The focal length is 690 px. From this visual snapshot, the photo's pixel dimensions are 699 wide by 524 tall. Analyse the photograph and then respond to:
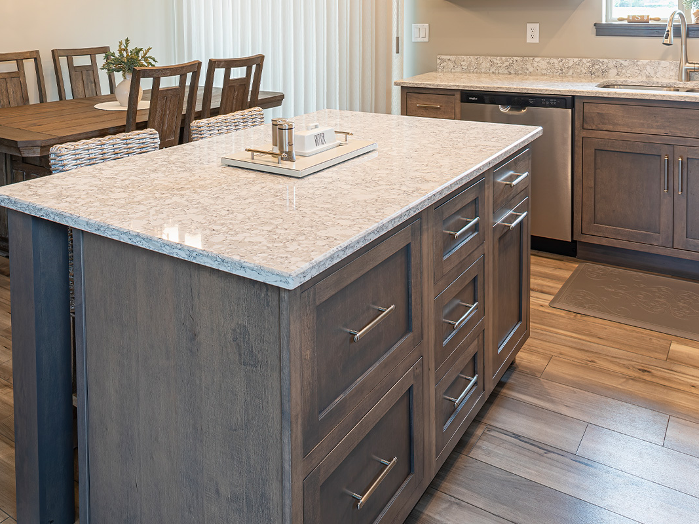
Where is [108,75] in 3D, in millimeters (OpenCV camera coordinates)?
(-1699, -1313, 4877)

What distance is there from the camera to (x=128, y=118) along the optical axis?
135 inches

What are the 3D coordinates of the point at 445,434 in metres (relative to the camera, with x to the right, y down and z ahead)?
(0.27, 0.48, 1.95)

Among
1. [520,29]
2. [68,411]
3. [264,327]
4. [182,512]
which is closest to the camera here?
[264,327]

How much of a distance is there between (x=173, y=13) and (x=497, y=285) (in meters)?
4.41

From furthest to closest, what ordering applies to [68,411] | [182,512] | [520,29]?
[520,29]
[68,411]
[182,512]

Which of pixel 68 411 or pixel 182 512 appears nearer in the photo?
pixel 182 512

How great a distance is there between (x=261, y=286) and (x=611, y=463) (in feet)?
4.59

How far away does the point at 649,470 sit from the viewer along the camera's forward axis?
6.75ft

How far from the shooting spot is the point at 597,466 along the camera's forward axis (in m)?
2.09

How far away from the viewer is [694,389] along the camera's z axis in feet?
8.23

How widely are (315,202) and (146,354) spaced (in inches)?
19.6

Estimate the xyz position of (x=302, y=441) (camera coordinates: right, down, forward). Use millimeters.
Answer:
(-86, 333, 1288)

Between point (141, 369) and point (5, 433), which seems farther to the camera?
point (5, 433)

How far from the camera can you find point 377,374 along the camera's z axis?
1534 millimetres

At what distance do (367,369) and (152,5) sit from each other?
15.8 ft

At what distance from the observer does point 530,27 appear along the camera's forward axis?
13.6 feet

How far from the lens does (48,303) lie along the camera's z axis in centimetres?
165

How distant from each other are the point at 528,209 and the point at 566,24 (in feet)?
6.58

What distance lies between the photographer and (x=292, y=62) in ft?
16.7

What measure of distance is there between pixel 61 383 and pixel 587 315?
89.2 inches

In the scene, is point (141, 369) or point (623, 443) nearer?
point (141, 369)

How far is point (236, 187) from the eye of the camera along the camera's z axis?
1.71 metres
